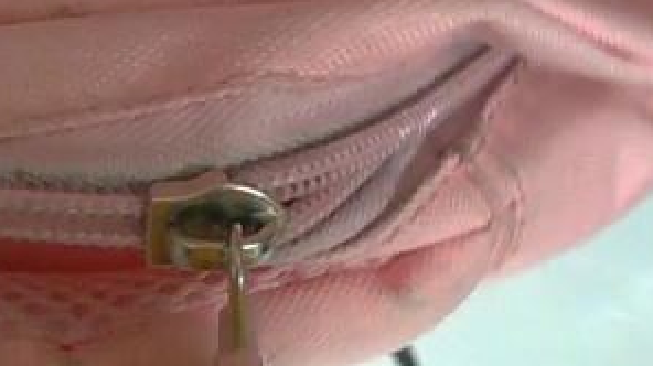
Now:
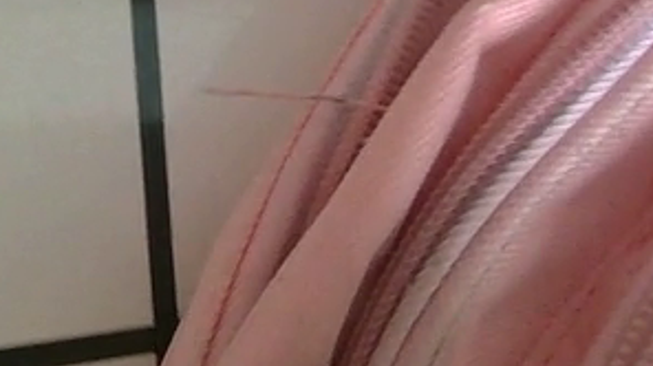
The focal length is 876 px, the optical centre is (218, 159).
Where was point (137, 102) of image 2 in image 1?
out of view
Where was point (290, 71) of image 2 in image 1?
out of view
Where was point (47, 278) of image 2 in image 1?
out of view
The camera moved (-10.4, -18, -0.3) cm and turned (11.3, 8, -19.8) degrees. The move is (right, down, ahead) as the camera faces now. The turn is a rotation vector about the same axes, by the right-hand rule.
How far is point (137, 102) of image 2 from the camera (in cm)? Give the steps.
In image 1: out of view, so can't triangulate
Depth by eye ≈ 12.6 cm
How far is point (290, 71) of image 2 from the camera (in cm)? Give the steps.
In image 1: out of view, so can't triangulate
Depth by eye ≈ 13.7 cm
